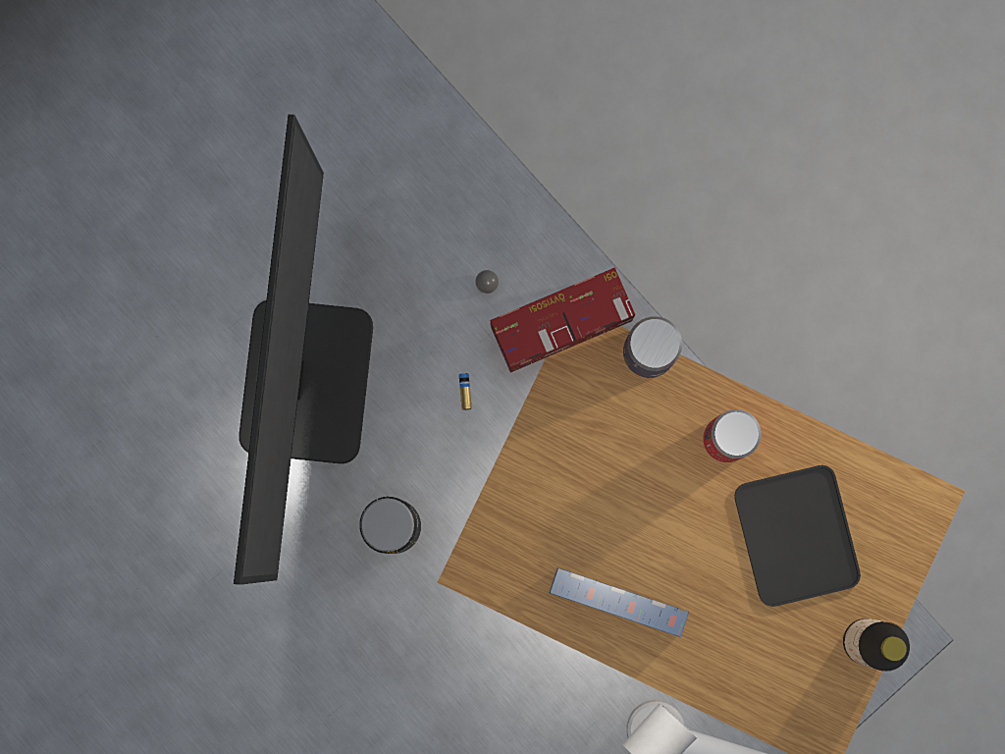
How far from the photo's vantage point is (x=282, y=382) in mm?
2353

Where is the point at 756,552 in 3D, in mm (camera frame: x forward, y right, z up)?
(2616, 352, -243)

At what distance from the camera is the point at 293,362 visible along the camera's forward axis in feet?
8.033

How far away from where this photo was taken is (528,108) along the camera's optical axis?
3439 millimetres

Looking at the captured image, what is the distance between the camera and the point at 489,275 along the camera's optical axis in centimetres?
262.8

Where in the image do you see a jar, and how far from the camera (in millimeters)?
(390, 525), 2476 millimeters

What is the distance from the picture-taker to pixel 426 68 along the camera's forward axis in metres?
2.687

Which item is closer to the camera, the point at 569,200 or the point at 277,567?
the point at 277,567

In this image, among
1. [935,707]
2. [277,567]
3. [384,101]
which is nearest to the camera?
[277,567]

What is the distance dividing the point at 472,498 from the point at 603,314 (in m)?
0.316

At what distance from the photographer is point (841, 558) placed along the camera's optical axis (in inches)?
102.95

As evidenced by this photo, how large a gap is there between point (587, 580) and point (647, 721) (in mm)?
383

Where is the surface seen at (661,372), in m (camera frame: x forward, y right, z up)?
(2.584, 0.219, 0.006)

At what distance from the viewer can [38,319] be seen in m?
2.657

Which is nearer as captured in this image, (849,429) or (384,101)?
(384,101)

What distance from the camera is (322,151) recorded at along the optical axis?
8.783 ft

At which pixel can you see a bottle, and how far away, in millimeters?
(876, 644), 2441 millimeters

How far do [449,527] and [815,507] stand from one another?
50.9 cm

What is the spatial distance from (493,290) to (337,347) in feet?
0.764
